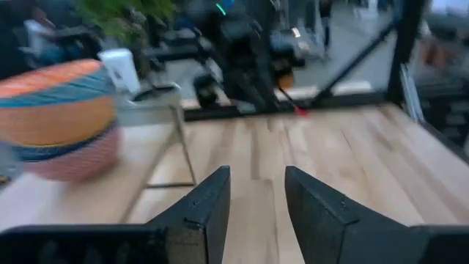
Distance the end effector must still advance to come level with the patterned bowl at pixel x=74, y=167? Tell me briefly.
I'd say 15.0 centimetres.
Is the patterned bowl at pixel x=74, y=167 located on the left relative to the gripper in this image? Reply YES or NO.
YES
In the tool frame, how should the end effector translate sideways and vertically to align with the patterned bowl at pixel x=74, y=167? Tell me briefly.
Go 20.2 centimetres left and 7.6 centimetres down.
